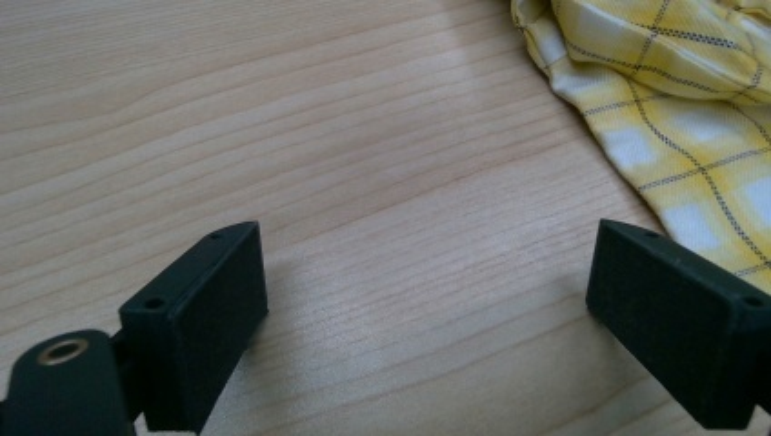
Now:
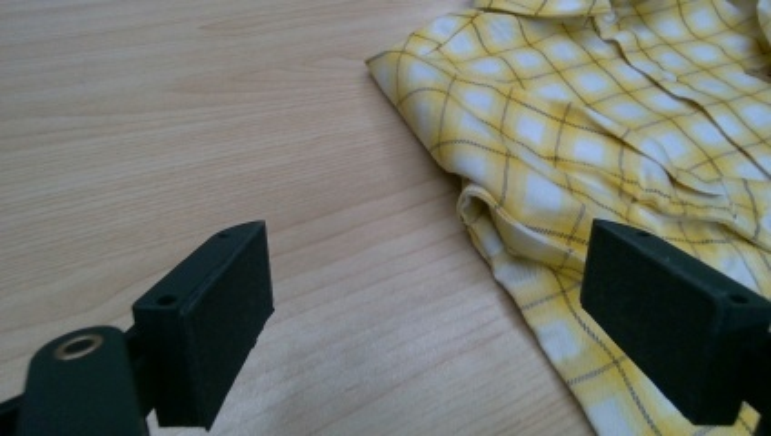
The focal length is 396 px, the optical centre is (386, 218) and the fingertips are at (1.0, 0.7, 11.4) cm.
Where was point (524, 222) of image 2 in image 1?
[595, 7]
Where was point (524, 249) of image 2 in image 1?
[591, 43]
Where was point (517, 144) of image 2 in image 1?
out of view
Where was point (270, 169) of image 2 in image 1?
out of view
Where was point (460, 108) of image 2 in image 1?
out of view
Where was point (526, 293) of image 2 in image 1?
[591, 98]
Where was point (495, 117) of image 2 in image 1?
out of view
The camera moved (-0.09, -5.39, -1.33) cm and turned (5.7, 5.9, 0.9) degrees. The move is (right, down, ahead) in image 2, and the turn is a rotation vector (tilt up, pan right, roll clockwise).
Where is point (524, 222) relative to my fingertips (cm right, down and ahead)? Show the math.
In image 1: (595, 7)
Lens distortion: small
Without the rotation = (595, 7) rotated by (-5.7, -5.9, -0.9) degrees = (535, 61)
Shift in y = 61 - 222 = -161 px
Pixels from centre = 61 - 218 = -157 px
Depth = (focal length * move down - pixels from centre * move ahead) / shift = (396 * (-5.39) - (-157) * (-1.33)) / (-161) = (-2134.44 - 208.81) / (-161) = -2343.25 / (-161) = 14.6 cm
Right of the camera = (x - centre x) * depth / focal length = (524 - 386) * 14.6 / 396 = 5.1 cm
Down from the camera = (y - centre y) * depth / focal length = (222 - 218) * 14.6 / 396 = 0.1 cm
From the fingertips = (right, down, depth) - fingertips = (5.1, 0.1, 14.6) - (1.0, 0.7, 11.4) = (4.1, -0.6, 3.2) cm
Is that point where the fingertips would close? no
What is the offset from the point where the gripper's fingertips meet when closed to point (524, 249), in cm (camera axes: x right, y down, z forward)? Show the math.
In image 1: (591, 43)
Lens distortion: small
Without the rotation = (591, 43) rotated by (-5.7, -5.9, -0.9) degrees = (533, 92)
Shift in y = 92 - 249 = -157 px
Pixels from centre = 92 - 218 = -126 px
Depth = (focal length * move down - pixels from centre * move ahead) / shift = (396 * (-5.39) - (-126) * (-1.33)) / (-157) = (-2134.44 - 167.58) / (-157) = -2302.02 / (-157) = 14.7 cm
Right of the camera = (x - centre x) * depth / focal length = (524 - 386) * 14.7 / 396 = 5.1 cm
Down from the camera = (y - centre y) * depth / focal length = (249 - 218) * 14.7 / 396 = 1.2 cm
From the fingertips = (right, down, depth) - fingertips = (5.1, 1.2, 14.7) - (1.0, 0.7, 11.4) = (4.1, 0.5, 3.3) cm
Is that point where the fingertips would close? no
